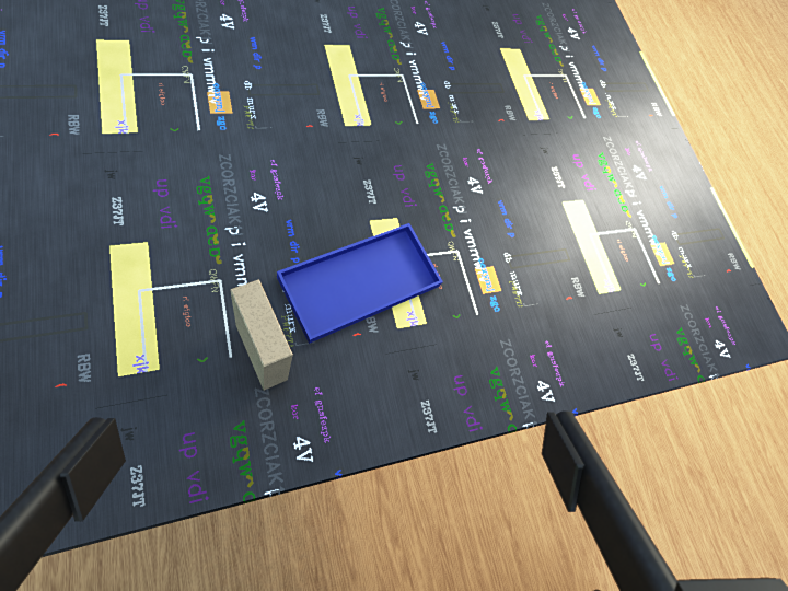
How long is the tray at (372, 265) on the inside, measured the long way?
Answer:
134 mm
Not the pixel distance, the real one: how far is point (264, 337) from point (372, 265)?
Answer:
160 mm
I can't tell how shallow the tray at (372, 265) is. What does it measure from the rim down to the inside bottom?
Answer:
10 mm
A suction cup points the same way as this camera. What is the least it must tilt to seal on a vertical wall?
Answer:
64 degrees
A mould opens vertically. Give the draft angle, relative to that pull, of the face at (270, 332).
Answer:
90 degrees
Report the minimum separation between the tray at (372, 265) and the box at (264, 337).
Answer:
28 mm
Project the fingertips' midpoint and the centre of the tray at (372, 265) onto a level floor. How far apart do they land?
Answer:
179 mm
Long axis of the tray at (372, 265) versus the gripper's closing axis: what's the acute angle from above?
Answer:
28 degrees
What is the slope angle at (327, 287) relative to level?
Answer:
0 degrees
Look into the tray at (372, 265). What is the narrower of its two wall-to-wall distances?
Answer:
63 mm
